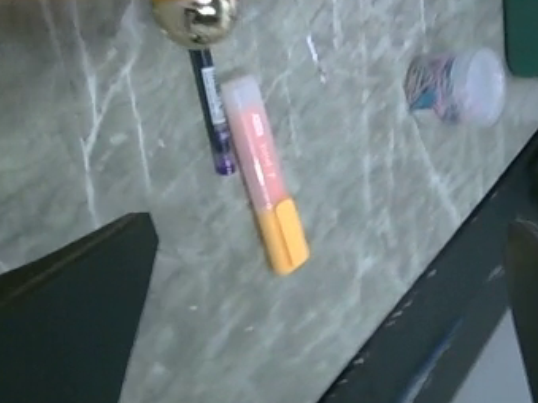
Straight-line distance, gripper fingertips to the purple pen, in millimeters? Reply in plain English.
That's about 196 millimeters.
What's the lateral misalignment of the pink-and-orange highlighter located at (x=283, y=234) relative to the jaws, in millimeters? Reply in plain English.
36 millimeters left, roughly.
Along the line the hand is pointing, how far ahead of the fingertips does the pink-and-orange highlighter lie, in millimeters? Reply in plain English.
112 millimeters from the fingertips.
